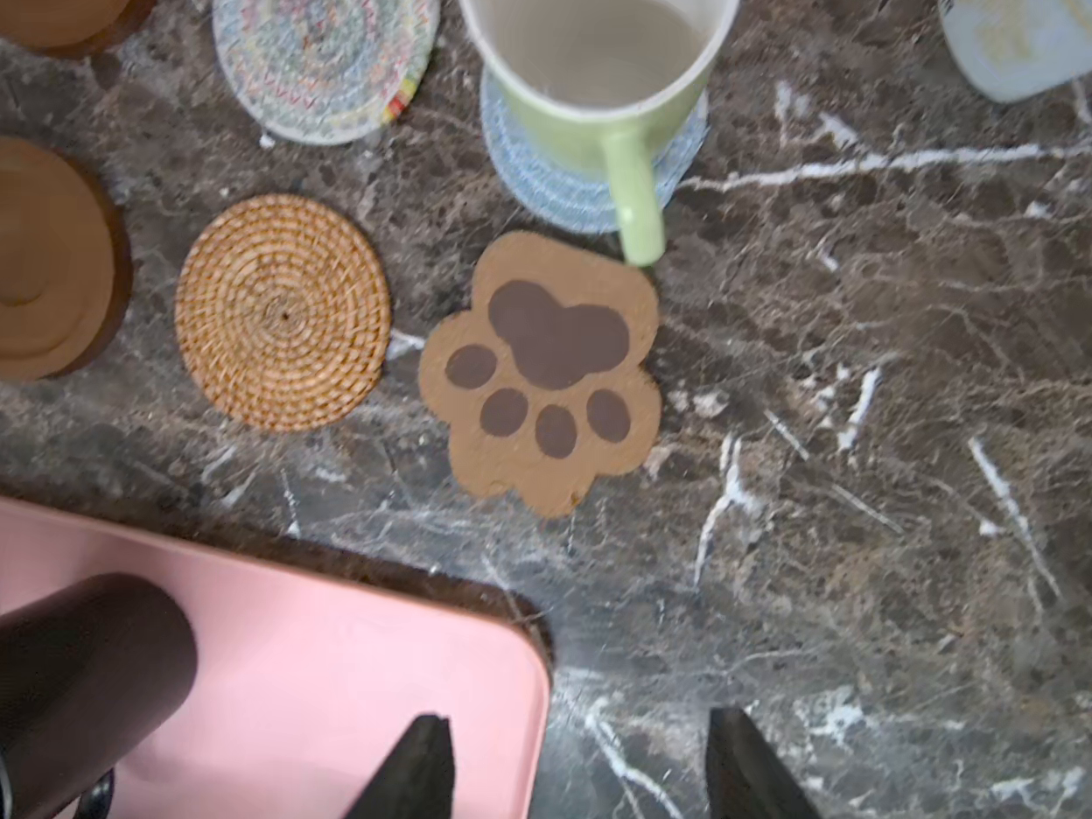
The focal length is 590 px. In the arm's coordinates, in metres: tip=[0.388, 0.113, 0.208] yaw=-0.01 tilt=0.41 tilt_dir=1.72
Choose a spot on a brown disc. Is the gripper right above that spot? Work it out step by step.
Brown disc: pixel (280, 312)
Where the gripper would land: (601, 493)
Offset right in the picture ≈ -0.156 m
Offset up in the picture ≈ 0.082 m
Picture right, in the arm's axes = (cos(yaw), sin(yaw)) = (cos(-0.01), sin(-0.01)) = (1.000, -0.010)
Picture up, in the arm's axes = (-sin(yaw), cos(yaw)) = (0.010, 1.000)
Move = offset right × picture right + offset up × picture up = -0.156 × (1.000, -0.010) + 0.082 × (0.010, 1.000) = (-0.155, 0.084) m
New position = tip + move = (0.388, 0.113) + (-0.155, 0.084) = (0.233, 0.197) m
Distance to move = √((-0.155)² + 0.084²) = 0.176 m
Lined up (within 0.02 m)? 0.176 ≥ 0.02, so no
